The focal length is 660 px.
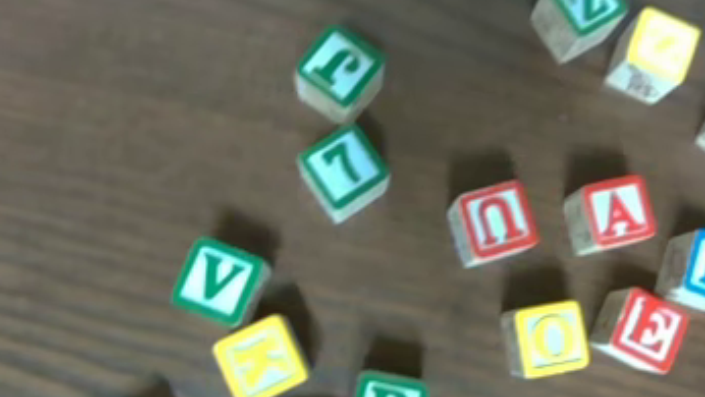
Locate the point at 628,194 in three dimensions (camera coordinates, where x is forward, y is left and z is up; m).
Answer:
(0.290, -0.126, 0.002)

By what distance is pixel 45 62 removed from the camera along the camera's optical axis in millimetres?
337

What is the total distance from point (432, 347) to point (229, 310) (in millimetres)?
95

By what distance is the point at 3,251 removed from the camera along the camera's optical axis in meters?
0.318

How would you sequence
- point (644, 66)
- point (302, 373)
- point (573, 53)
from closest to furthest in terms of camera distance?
1. point (302, 373)
2. point (644, 66)
3. point (573, 53)

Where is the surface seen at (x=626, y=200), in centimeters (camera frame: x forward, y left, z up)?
(29.0, -12.5, -0.1)

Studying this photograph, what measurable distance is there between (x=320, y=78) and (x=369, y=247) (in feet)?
0.264

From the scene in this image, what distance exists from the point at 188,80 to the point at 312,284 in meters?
0.114

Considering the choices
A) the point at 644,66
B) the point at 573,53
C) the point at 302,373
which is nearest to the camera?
the point at 302,373

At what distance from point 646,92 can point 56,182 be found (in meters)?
0.286

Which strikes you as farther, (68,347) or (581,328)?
(68,347)

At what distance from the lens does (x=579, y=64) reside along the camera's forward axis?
33.5cm

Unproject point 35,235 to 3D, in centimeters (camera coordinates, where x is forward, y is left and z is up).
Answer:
(31.9, 14.2, -1.8)

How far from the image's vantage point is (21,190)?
0.324 m

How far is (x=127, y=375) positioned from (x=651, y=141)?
277 millimetres

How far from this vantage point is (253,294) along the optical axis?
285 millimetres

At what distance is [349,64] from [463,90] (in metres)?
0.064

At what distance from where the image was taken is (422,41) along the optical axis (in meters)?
0.338

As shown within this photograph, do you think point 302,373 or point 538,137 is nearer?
point 302,373

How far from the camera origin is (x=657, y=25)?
1.007ft

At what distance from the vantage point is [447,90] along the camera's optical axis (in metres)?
0.333

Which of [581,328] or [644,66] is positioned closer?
[581,328]

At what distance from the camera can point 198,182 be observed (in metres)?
0.324
